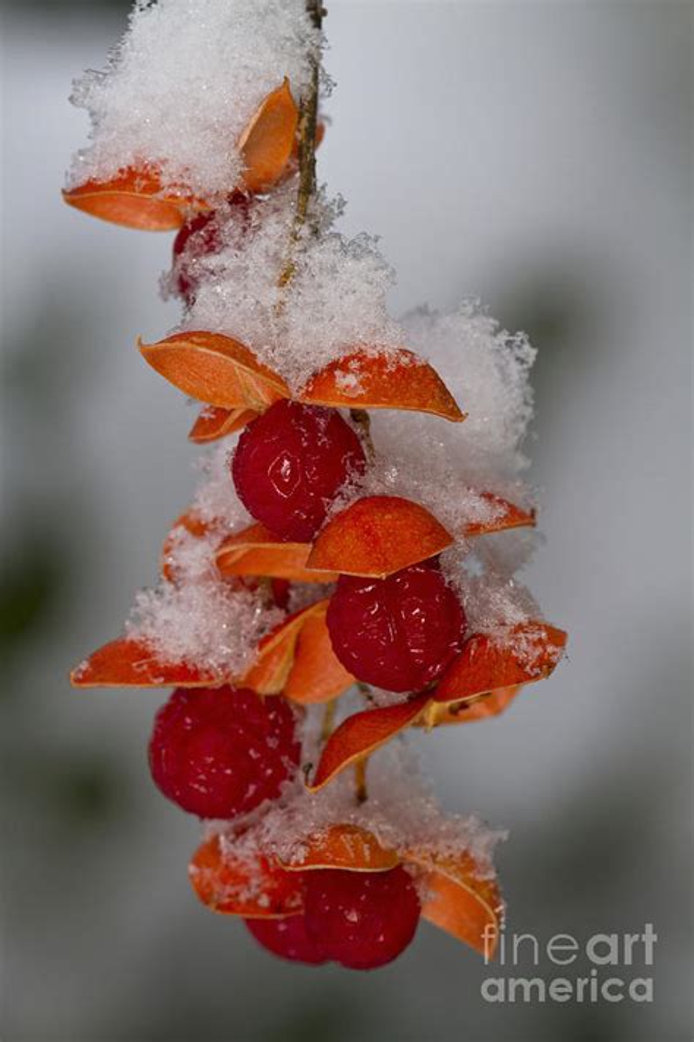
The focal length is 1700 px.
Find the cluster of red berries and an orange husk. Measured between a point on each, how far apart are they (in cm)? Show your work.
Cluster of red berries: pixel (261, 733), depth ≈ 9.7 cm
Orange husk: pixel (382, 384), depth ≈ 8.1 cm
Difference across the image ≈ 2.0 cm
Depth difference = 9.7 - 8.1 = 1.6 cm
Total distance = √(difference across the image² + depth difference²) = √(2.0² + 1.6²) = 2.6 cm
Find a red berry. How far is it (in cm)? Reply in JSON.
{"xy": [221, 749], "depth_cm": 9.5}
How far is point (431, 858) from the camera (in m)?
0.095
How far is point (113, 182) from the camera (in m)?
0.090
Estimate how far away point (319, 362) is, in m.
0.084
